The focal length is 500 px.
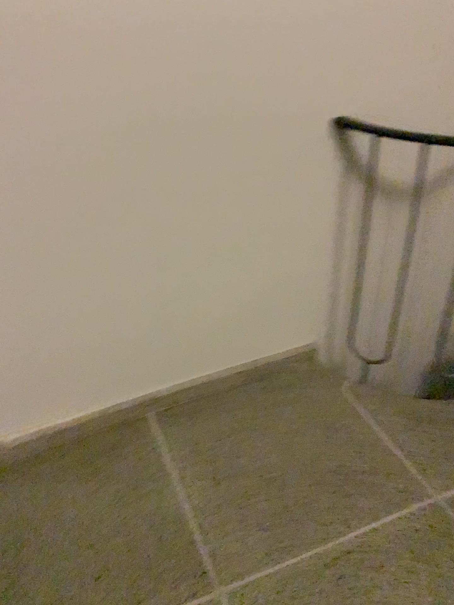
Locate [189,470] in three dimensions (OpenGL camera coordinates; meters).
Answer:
(-0.12, -0.55, -1.58)

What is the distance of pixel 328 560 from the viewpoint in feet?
4.34

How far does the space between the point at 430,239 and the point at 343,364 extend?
23.7 inches

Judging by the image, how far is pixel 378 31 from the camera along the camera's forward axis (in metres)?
1.44

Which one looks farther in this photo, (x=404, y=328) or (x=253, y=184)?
(x=404, y=328)

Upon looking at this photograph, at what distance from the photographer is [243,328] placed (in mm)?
1814

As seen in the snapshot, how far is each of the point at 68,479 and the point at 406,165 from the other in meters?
1.53

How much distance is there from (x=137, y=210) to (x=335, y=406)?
0.97m

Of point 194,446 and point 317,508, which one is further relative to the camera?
point 194,446

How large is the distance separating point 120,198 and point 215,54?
45 centimetres

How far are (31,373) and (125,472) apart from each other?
0.43 m

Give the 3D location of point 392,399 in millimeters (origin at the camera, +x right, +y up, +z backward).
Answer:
(597, -371, -1801)

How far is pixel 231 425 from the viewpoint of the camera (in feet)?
5.65

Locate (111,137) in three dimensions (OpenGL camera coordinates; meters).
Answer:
(-0.30, 0.41, -1.30)

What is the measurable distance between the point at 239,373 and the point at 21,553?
2.96ft

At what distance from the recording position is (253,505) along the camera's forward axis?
4.79 ft

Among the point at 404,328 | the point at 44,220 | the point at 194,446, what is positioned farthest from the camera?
the point at 404,328

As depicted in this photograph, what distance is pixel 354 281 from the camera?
1925 mm

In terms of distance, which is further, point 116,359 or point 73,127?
point 116,359

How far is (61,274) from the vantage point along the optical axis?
143cm

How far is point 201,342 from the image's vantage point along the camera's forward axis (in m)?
1.77

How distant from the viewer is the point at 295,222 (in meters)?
1.66

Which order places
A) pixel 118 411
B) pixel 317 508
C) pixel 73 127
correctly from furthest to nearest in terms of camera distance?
pixel 118 411, pixel 317 508, pixel 73 127
